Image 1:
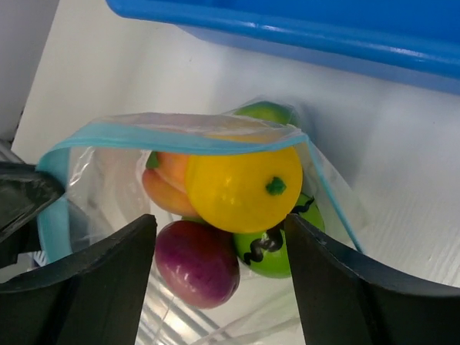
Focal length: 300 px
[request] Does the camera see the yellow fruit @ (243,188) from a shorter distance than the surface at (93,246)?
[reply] No
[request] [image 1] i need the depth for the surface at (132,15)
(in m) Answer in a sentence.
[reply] The surface at (132,15) appears at a camera distance of 0.282 metres.
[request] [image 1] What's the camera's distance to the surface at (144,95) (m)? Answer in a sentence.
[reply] The camera is separated from the surface at (144,95) by 0.430 metres.
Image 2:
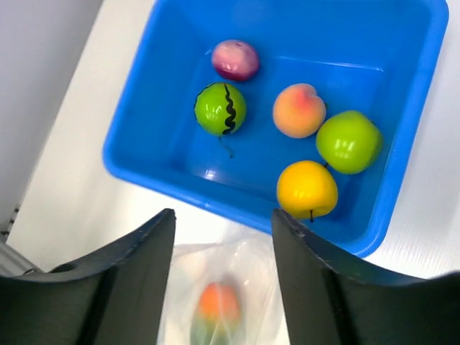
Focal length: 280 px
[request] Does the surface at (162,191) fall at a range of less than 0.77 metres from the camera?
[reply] Yes
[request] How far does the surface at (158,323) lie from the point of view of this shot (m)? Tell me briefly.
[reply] The surface at (158,323) sits 0.114 metres from the camera.
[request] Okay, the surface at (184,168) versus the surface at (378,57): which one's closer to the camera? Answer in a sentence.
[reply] Depth-wise, of the surface at (184,168) and the surface at (378,57), the nearer is the surface at (378,57).
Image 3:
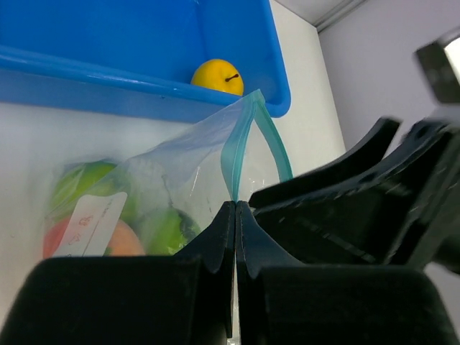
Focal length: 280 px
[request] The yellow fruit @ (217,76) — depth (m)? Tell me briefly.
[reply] The scene depth at the yellow fruit @ (217,76) is 0.387 metres.
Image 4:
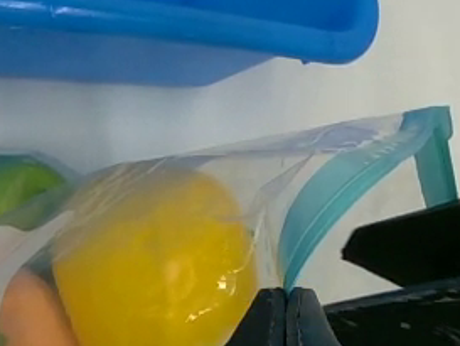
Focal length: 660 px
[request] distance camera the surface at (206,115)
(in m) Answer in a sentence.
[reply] The distance between the lens and the surface at (206,115) is 0.443 metres.
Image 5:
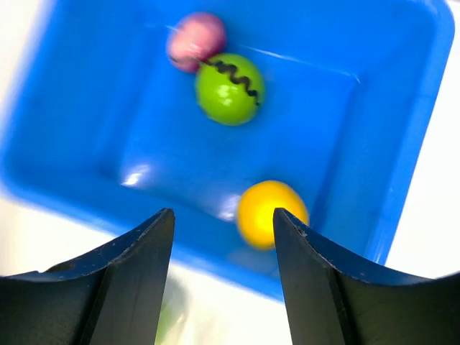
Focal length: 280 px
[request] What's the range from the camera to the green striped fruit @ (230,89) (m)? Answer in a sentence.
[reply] Looking through the camera, the green striped fruit @ (230,89) is about 0.304 metres away.
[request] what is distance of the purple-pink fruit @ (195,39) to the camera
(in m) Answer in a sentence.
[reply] The purple-pink fruit @ (195,39) lies at roughly 0.330 metres from the camera.
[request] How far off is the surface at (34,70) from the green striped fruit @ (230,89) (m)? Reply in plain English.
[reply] Straight-line distance, the green striped fruit @ (230,89) to the surface at (34,70): 0.204 metres.
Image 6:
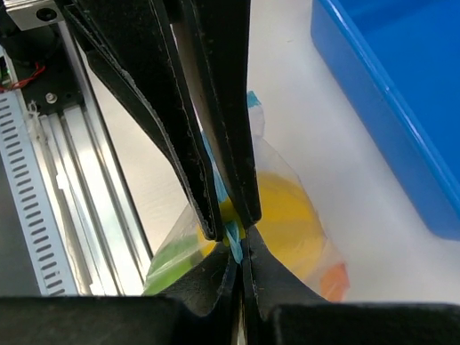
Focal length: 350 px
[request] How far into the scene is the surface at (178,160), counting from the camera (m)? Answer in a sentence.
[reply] The surface at (178,160) appears at a camera distance of 0.094 metres.
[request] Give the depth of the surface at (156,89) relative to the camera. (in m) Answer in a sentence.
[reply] From where the picture was taken, the surface at (156,89) is about 0.083 metres away.
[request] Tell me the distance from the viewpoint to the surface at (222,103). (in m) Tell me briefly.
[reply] The surface at (222,103) sits 0.088 metres from the camera.
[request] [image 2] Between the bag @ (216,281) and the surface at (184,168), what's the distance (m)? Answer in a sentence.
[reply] The straight-line distance between the bag @ (216,281) and the surface at (184,168) is 0.201 metres.
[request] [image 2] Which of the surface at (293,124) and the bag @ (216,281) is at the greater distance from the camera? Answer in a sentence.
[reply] Seen from the camera, of the surface at (293,124) and the bag @ (216,281) the further one is the bag @ (216,281).
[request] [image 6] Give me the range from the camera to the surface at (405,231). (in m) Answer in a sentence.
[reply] The surface at (405,231) lies at roughly 0.409 metres from the camera.
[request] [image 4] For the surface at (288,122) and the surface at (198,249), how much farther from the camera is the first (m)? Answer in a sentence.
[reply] The surface at (288,122) is farther from the camera than the surface at (198,249) by 0.251 metres.
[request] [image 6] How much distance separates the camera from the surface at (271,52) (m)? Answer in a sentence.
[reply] Measured from the camera, the surface at (271,52) is 0.482 metres away.
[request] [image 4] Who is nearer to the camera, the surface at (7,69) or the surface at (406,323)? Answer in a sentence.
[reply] When the surface at (7,69) and the surface at (406,323) are compared by distance to the camera, the closer is the surface at (406,323).
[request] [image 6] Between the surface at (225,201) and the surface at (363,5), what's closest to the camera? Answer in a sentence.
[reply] Out of the surface at (225,201) and the surface at (363,5), closest to the camera is the surface at (225,201).
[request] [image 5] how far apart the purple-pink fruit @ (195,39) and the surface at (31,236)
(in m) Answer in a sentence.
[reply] A string stretched from the purple-pink fruit @ (195,39) to the surface at (31,236) would measure 0.353 metres.
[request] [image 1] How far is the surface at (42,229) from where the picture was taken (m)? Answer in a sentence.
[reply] The surface at (42,229) has a depth from the camera of 0.140 metres.
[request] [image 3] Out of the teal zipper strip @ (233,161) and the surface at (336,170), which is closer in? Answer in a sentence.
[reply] Between the teal zipper strip @ (233,161) and the surface at (336,170), the lens is nearest to the teal zipper strip @ (233,161).
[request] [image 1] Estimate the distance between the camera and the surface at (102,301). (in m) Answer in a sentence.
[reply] Along the camera's viewing axis, the surface at (102,301) is 0.083 metres out.
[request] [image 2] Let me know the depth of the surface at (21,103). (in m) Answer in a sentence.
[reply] The image puts the surface at (21,103) at a depth of 0.658 metres.
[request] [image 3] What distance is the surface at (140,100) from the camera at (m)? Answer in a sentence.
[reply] Measured from the camera, the surface at (140,100) is 0.309 metres away.
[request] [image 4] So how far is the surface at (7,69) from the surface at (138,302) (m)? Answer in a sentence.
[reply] From the surface at (7,69) to the surface at (138,302) it is 0.181 metres.
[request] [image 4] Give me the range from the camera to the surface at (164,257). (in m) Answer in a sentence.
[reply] The camera is separated from the surface at (164,257) by 0.229 metres.
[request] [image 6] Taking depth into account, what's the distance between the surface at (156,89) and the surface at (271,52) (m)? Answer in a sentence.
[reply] In the real scene, the surface at (156,89) and the surface at (271,52) are separated by 0.432 metres, point to point.
